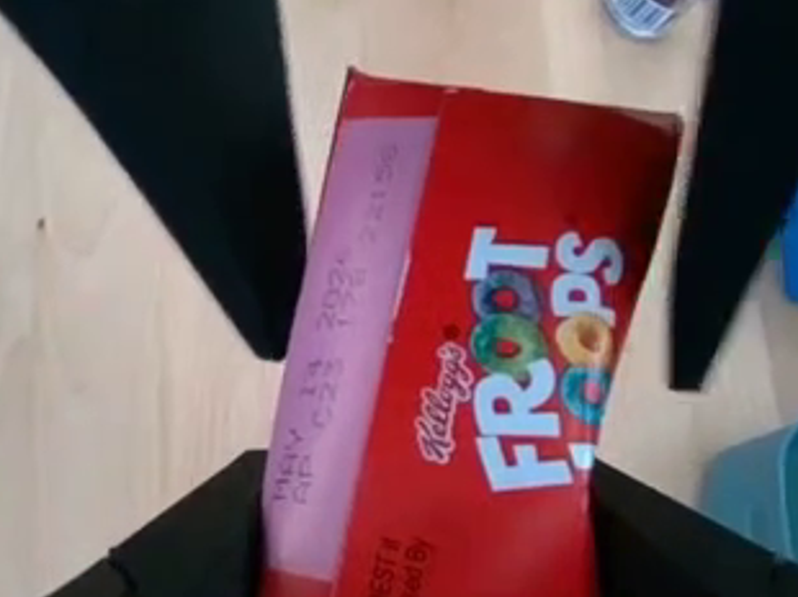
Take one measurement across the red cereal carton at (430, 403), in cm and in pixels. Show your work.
Real span ~ 3.4 cm
Opposite edges: (284, 389), (601, 420)
Span in the image = sqrt((601 - 284)**2 + (420 - 389)**2) = 319 px
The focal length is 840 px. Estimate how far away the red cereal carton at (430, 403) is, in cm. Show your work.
Distance = focal length * real span / span in the image = 840 * 3.4 / 319 = 9.0 cm
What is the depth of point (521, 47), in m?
0.402
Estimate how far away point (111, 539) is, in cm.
30.9
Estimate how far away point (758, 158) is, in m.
0.075
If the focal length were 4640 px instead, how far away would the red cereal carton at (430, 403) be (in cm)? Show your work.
Distance = focal length * real span / span in the image = 4640 * 3.4 / 319 = 49.5 cm
